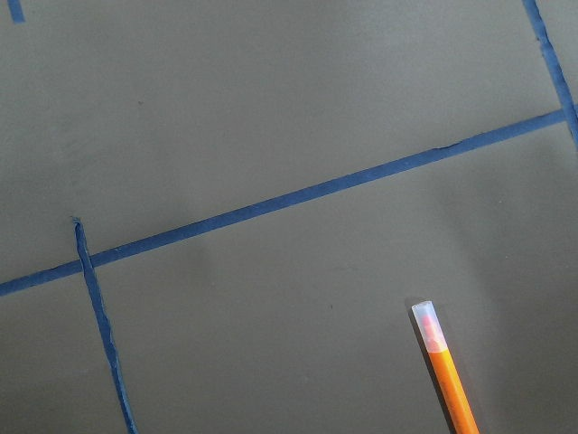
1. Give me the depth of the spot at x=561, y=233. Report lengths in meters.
0.327 m
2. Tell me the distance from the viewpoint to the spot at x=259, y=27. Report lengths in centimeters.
34.1 cm
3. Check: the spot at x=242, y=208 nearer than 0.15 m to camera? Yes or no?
no
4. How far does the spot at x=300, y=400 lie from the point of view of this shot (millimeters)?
326 mm
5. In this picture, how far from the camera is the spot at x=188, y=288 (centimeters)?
33.3 cm
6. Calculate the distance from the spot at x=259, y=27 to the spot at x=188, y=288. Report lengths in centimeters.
21.9 cm
